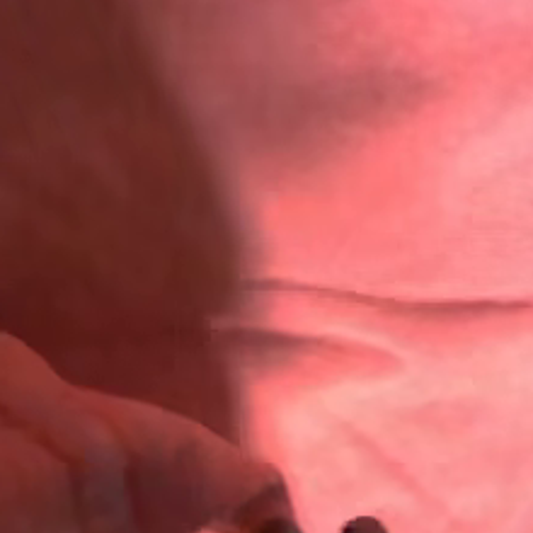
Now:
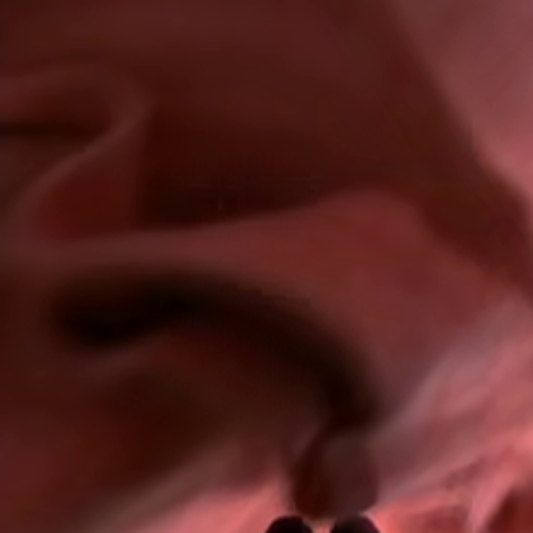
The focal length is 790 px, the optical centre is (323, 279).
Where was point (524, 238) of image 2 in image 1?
[202, 339]
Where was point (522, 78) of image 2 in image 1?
[169, 193]
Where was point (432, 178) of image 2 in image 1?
[96, 294]
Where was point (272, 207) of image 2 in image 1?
out of view
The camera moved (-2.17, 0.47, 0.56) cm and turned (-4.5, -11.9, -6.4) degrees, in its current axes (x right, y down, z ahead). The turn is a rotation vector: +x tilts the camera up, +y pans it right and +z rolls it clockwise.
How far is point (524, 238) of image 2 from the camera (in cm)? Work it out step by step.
In image 1: (202, 339)
Lens distortion: small
Without the rotation = (202, 339) rotated by (4.5, 11.9, 6.4) degrees = (365, 272)
Disparity in x = 365 - 524 = -159 px
Pixels from centre = 365 - 323 = 42 px
Depth = (focal length * move right - pixels from centre * move ahead) / disparity = (790 * (-2.17) - 42 * 0.56) / (-159) = (-1714.3 - 23.52) / (-159) = -1737.82 / (-159) = 10.9 cm
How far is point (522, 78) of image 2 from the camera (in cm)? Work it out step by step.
In image 1: (169, 193)
Lens distortion: small
Without the rotation = (169, 193) rotated by (4.5, 11.9, 6.4) degrees = (348, 124)
Disparity in x = 348 - 522 = -174 px
Pixels from centre = 348 - 323 = 25 px
Depth = (focal length * move right - pixels from centre * move ahead) / disparity = (790 * (-2.17) - 25 * 0.56) / (-174) = (-1714.3 - 14) / (-174) = -1728.3 / (-174) = 9.9 cm
